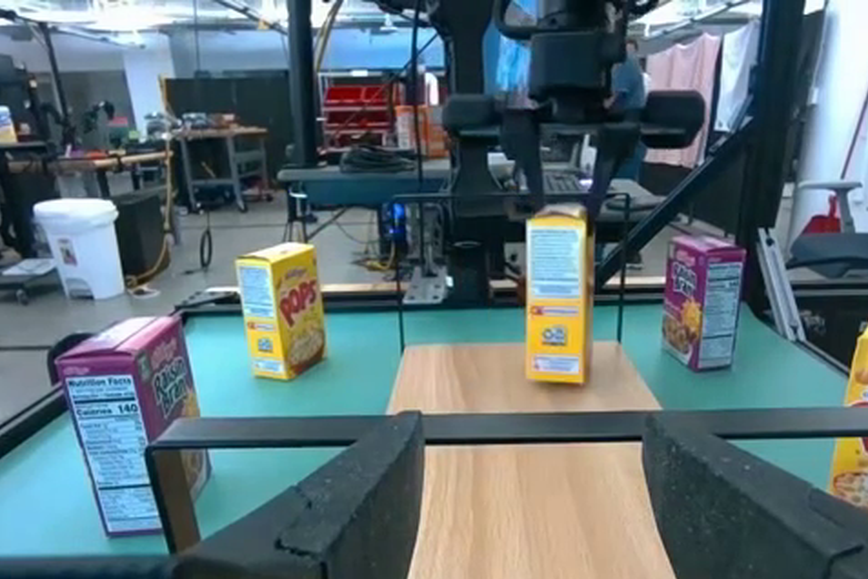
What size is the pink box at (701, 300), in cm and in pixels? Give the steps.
True size ≈ 12.9 cm
Opposite edges: (695, 370), (708, 238)
Size in the image = √((708 − 695)² + (370 − 238)²) = 133 px
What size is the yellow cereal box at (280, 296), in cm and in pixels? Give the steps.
True size ≈ 12.9 cm
Opposite edges: (274, 247), (292, 377)
Size in the image = √((292 − 274)² + (377 − 247)²) = 131 px
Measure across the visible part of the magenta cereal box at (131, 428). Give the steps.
True size ≈ 7.2 cm
Opposite edges: (81, 443), (198, 409)
Size in the image = √((198 − 81)² + (443 − 409)²) = 122 px
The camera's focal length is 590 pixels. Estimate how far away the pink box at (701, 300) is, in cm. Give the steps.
Distance = focal length × true size / size in the image = 590 × 12.9 / 133 = 57.2 cm
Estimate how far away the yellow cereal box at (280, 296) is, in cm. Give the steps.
Distance = focal length × true size / size in the image = 590 × 12.9 / 131 = 58.1 cm
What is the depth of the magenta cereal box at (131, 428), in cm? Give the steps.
Distance = focal length × true size / size in the image = 590 × 7.2 / 122 = 34.8 cm
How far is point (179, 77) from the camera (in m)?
4.209
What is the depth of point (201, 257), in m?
4.096
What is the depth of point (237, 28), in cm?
408.5
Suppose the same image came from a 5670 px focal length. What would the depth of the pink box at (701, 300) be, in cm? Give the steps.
Distance = focal length × true size / size in the image = 5670 × 12.9 / 133 = 549.9 cm
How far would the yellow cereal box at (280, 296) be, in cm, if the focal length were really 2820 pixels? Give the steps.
Distance = focal length × true size / size in the image = 2820 × 12.9 / 131 = 277.7 cm
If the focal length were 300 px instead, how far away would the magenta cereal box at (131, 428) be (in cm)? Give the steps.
Distance = focal length × true size / size in the image = 300 × 7.2 / 122 = 17.7 cm
